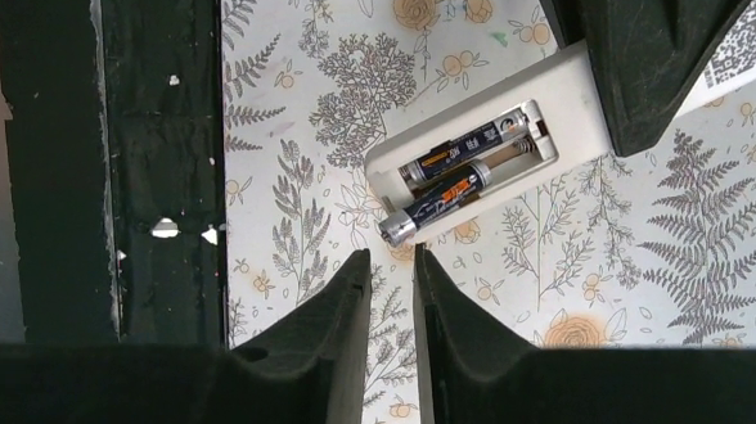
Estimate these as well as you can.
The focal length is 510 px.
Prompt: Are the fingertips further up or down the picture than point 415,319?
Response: up

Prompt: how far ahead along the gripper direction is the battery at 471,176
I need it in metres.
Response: 0.032 m

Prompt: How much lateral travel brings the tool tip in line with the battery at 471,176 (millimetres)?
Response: right: 26 mm

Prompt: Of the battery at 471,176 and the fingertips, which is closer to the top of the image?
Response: the battery at 471,176

